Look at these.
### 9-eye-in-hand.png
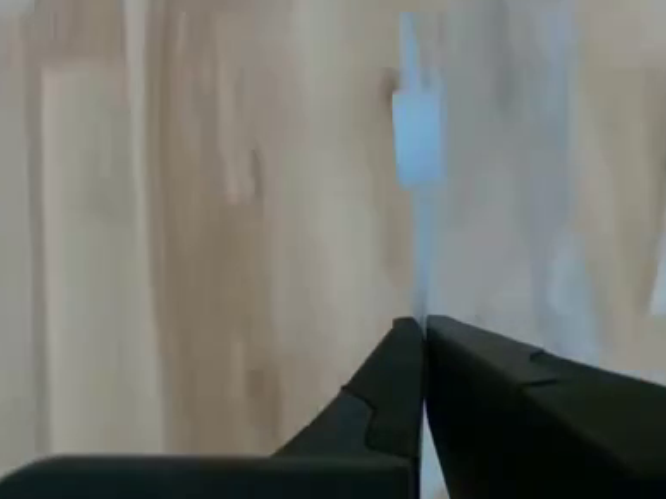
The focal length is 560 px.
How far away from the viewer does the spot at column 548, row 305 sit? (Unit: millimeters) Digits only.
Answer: 246
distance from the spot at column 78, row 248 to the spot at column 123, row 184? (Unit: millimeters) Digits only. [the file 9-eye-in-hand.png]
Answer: 36
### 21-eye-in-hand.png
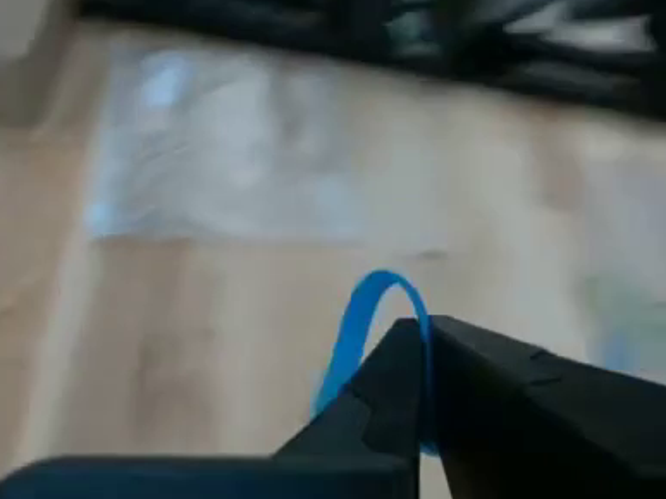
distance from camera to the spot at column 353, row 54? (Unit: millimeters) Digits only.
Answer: 430
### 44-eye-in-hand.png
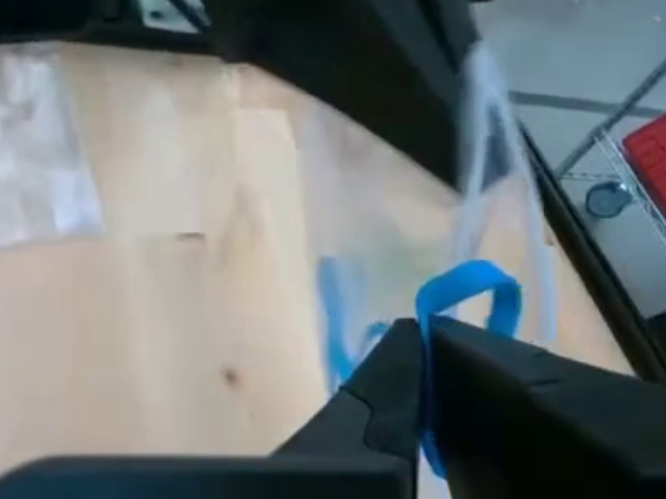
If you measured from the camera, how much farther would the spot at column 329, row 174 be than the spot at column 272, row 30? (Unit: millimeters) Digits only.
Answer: 290
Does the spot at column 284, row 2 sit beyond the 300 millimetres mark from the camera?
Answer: No
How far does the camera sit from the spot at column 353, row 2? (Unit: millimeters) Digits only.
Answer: 122
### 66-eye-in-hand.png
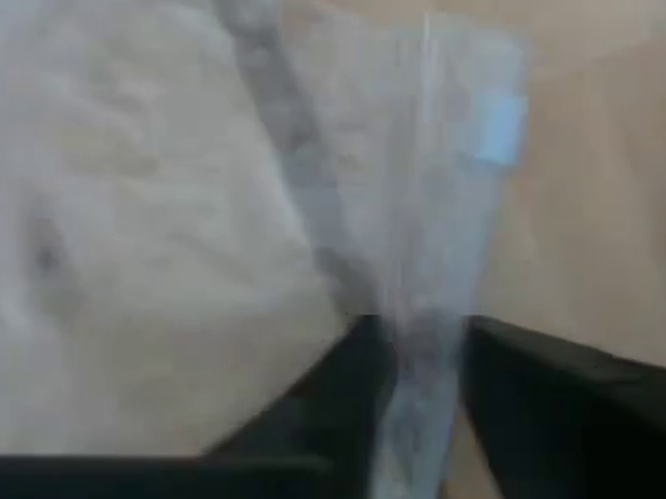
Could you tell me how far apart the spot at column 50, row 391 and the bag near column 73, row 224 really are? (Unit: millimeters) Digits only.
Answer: 32
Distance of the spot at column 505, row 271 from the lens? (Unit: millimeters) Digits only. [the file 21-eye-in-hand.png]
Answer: 364
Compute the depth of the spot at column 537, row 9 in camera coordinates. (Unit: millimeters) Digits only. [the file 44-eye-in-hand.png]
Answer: 2569
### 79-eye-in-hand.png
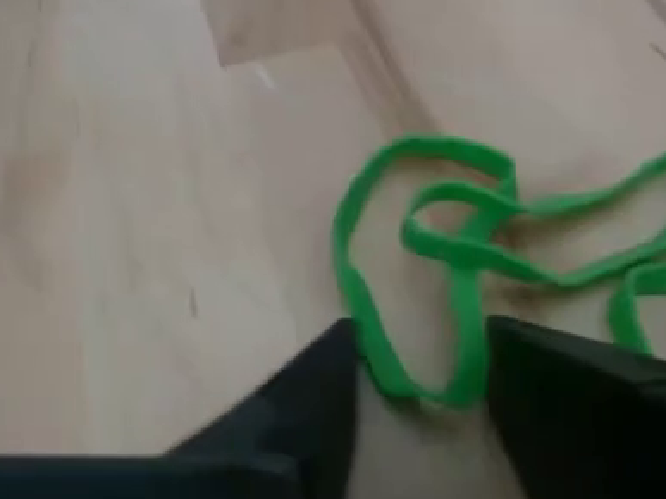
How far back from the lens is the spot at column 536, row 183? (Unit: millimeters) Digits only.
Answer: 129
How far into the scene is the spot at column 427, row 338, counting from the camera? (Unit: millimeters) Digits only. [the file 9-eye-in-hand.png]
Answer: 94
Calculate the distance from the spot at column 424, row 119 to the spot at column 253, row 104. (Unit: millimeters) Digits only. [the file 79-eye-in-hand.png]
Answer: 46
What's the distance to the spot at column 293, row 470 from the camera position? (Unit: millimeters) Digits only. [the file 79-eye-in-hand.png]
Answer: 65
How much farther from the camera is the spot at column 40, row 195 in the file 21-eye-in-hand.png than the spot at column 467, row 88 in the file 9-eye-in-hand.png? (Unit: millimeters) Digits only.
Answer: 46
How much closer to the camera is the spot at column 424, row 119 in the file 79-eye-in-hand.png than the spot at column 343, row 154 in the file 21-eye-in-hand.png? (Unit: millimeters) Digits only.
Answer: 242
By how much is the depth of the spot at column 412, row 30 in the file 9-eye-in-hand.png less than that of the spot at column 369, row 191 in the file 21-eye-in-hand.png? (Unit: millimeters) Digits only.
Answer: 98
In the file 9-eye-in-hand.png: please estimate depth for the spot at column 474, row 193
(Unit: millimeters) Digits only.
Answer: 257
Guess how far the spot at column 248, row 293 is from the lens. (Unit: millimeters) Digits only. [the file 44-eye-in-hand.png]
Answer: 351
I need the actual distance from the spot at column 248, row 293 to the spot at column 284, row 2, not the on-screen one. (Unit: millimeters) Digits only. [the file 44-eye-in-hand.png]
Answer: 235
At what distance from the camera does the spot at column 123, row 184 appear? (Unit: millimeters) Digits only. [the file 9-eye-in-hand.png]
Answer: 270
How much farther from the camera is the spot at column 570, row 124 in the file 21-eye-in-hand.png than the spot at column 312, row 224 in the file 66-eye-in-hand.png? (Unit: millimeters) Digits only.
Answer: 359
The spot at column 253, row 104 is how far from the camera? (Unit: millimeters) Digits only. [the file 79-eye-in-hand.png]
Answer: 151
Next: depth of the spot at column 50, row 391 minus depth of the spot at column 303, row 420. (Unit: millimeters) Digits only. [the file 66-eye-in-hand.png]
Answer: 42
